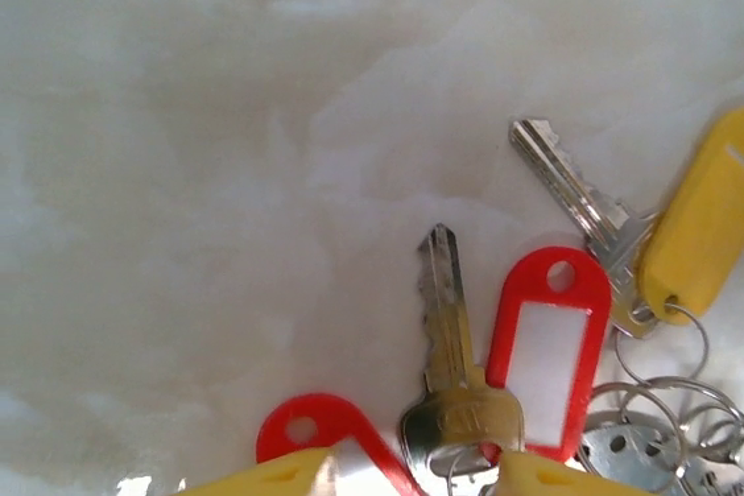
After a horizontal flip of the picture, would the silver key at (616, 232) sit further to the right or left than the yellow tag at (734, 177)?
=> Right.
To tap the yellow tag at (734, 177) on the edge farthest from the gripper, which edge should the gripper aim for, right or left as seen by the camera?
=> Right.
